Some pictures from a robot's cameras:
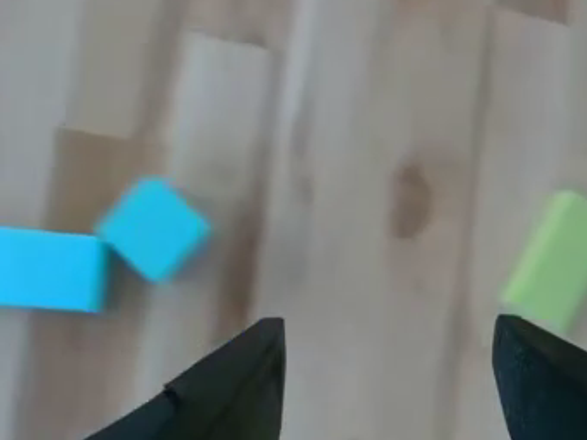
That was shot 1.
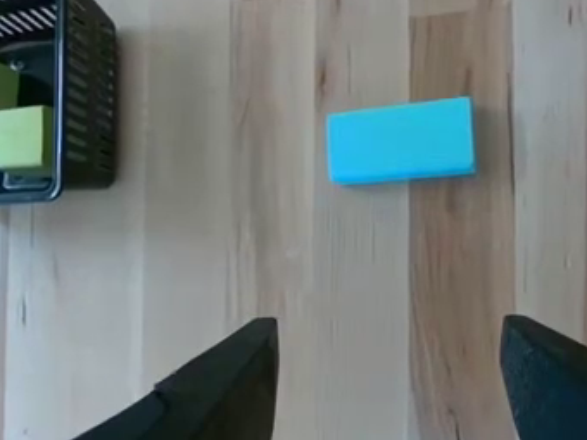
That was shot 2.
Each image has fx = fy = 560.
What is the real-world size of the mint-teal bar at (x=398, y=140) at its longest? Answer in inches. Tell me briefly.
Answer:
I'd guess 2.4 inches.
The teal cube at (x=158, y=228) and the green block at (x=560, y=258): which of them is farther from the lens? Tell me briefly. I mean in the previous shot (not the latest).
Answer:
I'd go with the green block.
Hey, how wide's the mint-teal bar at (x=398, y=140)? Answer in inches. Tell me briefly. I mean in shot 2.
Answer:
Roughly 1.2 inches.
